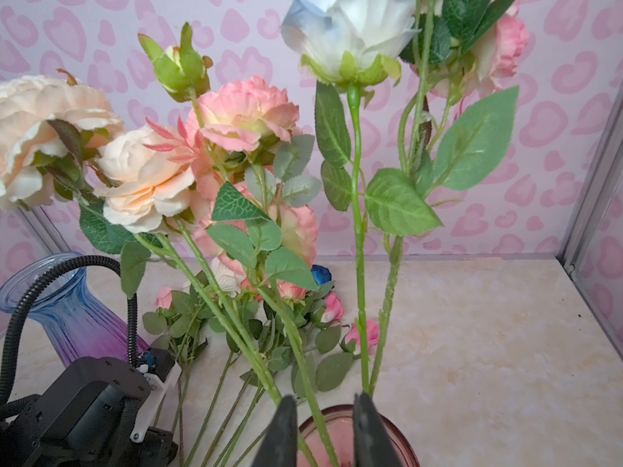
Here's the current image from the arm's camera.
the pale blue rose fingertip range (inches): 6.2
